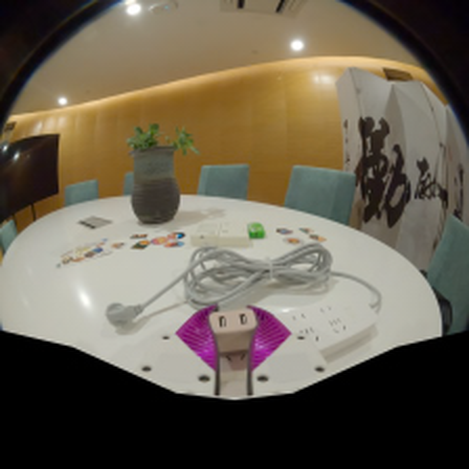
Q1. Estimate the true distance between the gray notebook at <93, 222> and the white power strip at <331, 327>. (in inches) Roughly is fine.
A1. Approximately 38 inches.

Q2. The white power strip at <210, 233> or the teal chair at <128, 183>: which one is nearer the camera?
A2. The white power strip.

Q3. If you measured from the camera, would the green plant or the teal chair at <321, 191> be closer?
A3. The green plant.

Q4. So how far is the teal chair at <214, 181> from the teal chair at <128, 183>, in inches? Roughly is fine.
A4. Approximately 38 inches.

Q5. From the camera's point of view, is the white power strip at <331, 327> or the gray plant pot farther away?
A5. The gray plant pot.

